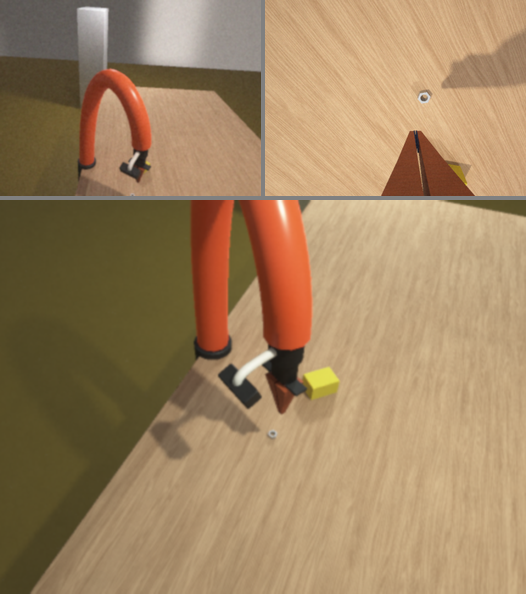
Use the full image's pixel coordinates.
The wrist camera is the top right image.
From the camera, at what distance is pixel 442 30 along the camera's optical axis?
203mm

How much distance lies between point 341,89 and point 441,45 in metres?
0.151

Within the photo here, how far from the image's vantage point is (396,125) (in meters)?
0.262

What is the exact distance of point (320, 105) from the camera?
0.253m

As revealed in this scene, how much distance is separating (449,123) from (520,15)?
0.168 m

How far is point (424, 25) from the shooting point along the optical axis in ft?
0.664

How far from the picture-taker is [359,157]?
0.290 m

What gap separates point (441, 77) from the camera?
0.227 meters

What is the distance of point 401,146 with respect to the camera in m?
0.278

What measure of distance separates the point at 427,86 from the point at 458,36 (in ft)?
0.250

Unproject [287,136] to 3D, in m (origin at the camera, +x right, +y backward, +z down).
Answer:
(-0.174, -0.279, 0.063)

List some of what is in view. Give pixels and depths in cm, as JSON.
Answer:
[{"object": "nut", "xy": [423, 100], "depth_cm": 23.7}]

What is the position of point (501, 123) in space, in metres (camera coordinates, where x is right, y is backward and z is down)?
(0.169, -0.252, 0.039)

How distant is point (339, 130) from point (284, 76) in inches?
4.27

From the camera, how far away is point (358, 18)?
0.203m
